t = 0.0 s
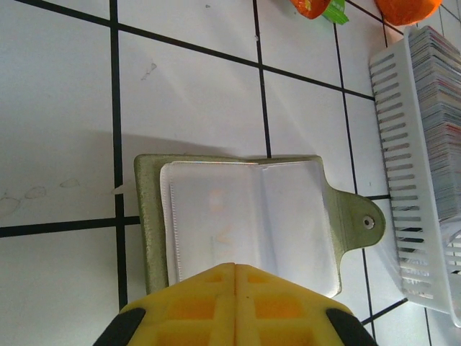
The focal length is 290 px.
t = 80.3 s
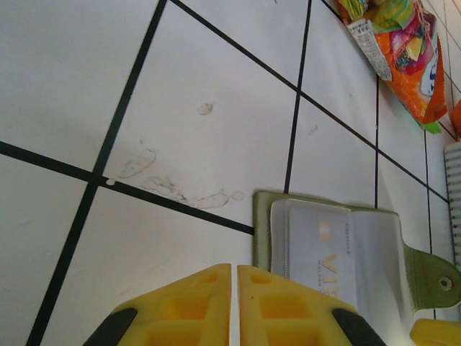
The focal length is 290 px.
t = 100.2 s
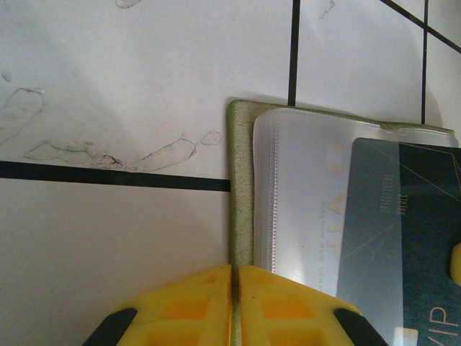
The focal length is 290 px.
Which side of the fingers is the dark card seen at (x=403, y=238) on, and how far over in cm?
6.5 to the right
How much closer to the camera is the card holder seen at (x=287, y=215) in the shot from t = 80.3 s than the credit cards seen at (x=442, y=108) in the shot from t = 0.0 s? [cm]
9.1
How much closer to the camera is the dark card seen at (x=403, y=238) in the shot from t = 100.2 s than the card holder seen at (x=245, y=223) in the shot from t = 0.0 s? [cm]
5.2
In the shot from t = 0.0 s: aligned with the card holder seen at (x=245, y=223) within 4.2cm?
yes
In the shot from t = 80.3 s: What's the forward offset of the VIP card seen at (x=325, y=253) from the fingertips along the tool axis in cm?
5.5
